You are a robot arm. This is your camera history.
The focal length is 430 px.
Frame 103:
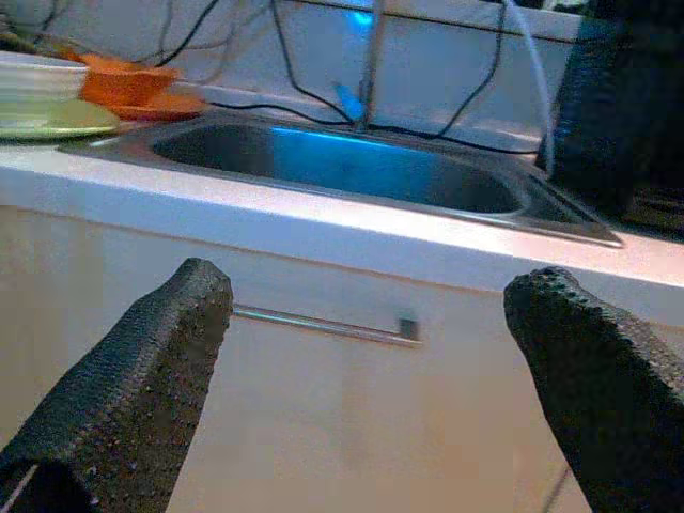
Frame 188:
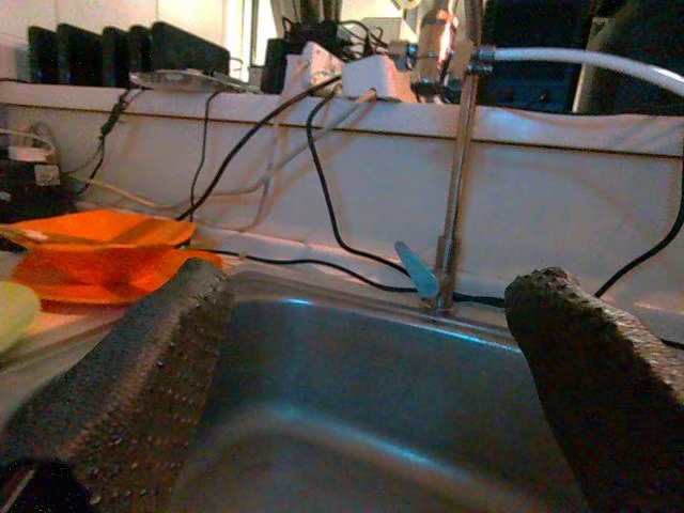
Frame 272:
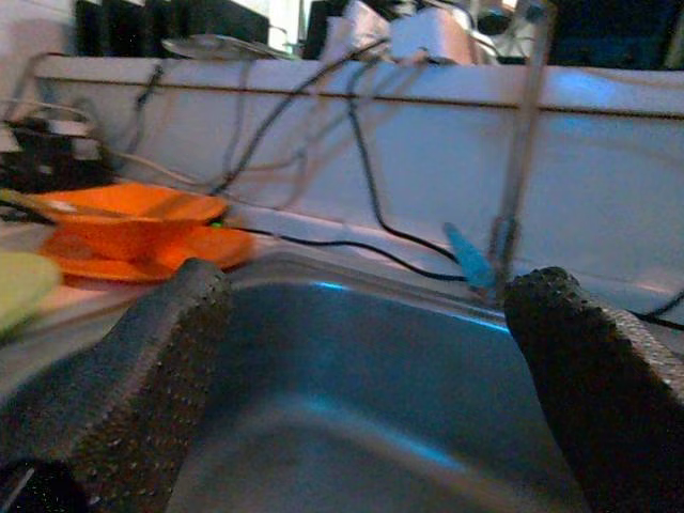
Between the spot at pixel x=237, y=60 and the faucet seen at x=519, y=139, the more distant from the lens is the spot at pixel x=237, y=60.
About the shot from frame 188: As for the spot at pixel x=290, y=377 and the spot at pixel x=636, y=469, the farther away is the spot at pixel x=290, y=377.
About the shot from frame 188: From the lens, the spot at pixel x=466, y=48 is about 10.7 in away.
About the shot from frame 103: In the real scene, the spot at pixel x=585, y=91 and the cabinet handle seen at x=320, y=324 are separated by 18.6 in, point to point.
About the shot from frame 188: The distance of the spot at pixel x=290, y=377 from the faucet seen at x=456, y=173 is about 12.1 in.
